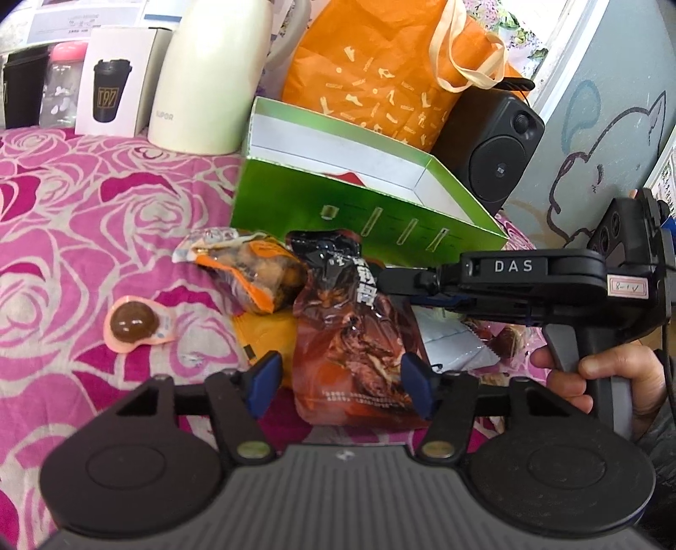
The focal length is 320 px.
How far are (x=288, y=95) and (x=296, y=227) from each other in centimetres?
23.3

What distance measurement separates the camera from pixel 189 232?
216mm

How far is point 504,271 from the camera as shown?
0.484ft

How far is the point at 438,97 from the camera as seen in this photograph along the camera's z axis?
1.394 feet

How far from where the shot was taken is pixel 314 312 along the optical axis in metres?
0.162

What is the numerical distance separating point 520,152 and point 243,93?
41.5 cm

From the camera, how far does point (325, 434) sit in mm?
149

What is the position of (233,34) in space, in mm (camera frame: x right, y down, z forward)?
(-127, -271, 249)

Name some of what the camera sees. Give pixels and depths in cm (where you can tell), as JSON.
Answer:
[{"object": "dark red snack pouch", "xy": [355, 334], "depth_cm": 15.5}, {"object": "open green box", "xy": [339, 212], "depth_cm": 24.3}, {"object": "round brown sweet", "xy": [136, 325], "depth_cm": 13.6}, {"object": "orange-and-clear packet", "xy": [254, 274]}, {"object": "white jug", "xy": [211, 84], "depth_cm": 27.5}]

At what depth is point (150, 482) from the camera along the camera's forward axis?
0.042m

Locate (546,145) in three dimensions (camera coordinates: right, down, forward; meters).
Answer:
(0.478, -0.327, 0.599)

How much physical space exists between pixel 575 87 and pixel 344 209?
0.716 m

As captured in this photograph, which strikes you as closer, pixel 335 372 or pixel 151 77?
pixel 335 372

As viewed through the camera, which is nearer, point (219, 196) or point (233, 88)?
point (219, 196)

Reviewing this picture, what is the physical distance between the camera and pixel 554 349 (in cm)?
16.3

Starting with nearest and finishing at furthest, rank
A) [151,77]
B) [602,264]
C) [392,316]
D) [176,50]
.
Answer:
[602,264] → [392,316] → [176,50] → [151,77]

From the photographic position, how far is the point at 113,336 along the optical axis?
0.130m

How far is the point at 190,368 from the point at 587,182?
1072 millimetres
